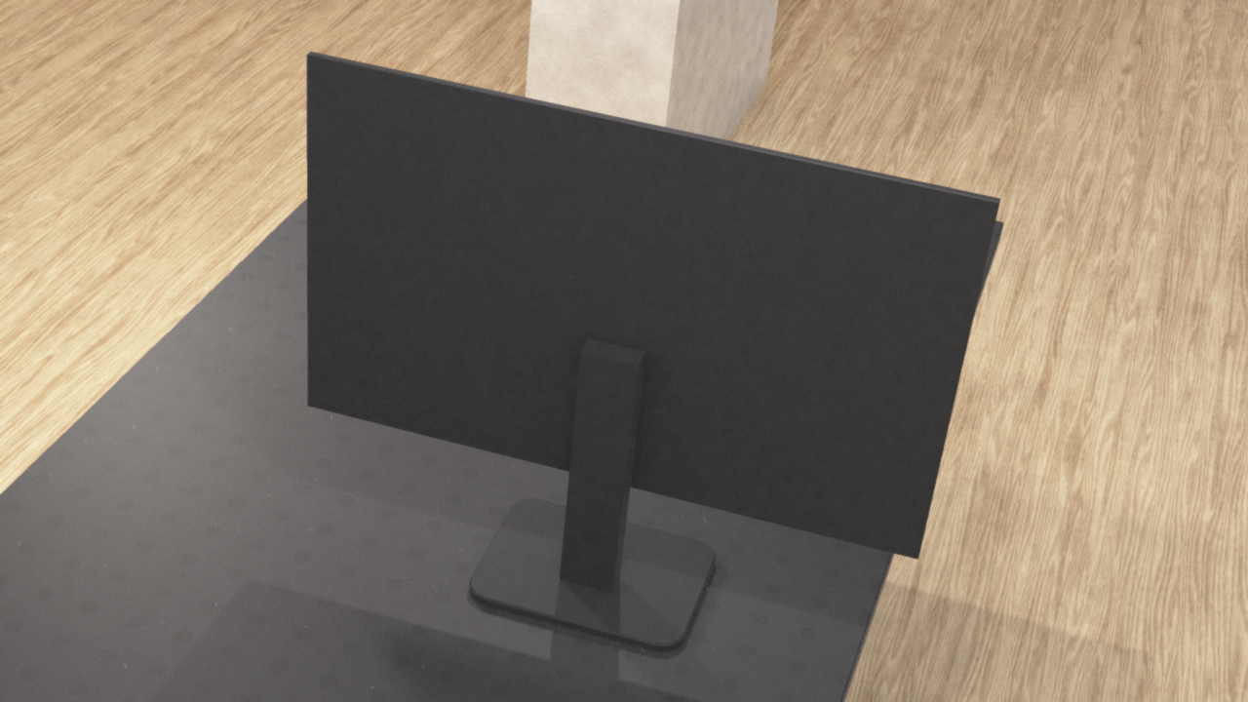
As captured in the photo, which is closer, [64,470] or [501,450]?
[501,450]

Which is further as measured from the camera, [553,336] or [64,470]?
[64,470]

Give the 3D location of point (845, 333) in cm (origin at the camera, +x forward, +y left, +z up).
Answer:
(165.2, -19.5, 1.5)

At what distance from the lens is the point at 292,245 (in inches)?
92.91

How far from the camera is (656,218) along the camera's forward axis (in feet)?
5.400

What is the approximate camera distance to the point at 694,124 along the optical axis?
374.0 cm

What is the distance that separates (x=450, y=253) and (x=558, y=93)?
6.073ft

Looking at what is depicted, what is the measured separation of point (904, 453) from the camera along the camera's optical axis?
1.699 m

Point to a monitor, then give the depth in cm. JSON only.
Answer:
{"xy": [633, 328], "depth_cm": 171.2}

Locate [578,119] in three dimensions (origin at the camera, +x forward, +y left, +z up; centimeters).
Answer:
(161.7, 3.9, 19.9)

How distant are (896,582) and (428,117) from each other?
1.494 metres

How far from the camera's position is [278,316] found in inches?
87.50

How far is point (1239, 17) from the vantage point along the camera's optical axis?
498.3cm

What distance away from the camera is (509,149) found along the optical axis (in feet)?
5.421

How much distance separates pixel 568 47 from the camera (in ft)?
11.414

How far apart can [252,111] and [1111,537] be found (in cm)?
203.1

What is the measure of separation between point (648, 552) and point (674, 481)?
143mm
